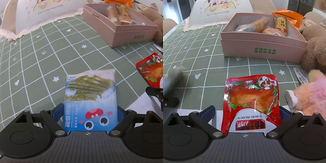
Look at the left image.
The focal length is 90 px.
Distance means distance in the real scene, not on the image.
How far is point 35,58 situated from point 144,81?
0.894 feet

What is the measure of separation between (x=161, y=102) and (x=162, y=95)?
23 millimetres

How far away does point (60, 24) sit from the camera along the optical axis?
0.978ft

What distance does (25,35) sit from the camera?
0.971 feet

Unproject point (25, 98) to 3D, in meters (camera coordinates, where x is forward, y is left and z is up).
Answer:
(0.171, 0.118, -0.035)

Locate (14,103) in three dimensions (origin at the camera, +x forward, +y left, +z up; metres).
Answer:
(0.166, 0.150, -0.047)

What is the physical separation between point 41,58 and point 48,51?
0.088ft

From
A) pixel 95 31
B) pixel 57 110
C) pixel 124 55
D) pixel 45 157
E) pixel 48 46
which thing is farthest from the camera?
pixel 95 31

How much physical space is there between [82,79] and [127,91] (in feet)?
0.303

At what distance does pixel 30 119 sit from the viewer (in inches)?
2.85

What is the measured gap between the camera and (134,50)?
21.8 centimetres

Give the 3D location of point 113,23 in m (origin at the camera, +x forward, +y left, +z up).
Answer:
(0.172, -0.069, 0.131)

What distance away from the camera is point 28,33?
0.969 ft

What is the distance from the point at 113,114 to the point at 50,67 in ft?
0.532

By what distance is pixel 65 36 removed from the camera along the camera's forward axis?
255 mm

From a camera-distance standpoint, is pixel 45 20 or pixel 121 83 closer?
pixel 121 83

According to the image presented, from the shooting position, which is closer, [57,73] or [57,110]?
[57,110]

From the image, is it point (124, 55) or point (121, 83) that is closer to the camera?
point (121, 83)

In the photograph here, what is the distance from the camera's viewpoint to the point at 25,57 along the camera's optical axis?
230mm

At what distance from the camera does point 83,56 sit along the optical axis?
0.213 m

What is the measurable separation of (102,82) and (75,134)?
0.331ft

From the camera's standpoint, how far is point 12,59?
0.234m

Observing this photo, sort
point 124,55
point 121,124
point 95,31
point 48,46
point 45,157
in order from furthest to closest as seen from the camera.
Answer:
1. point 95,31
2. point 48,46
3. point 124,55
4. point 121,124
5. point 45,157
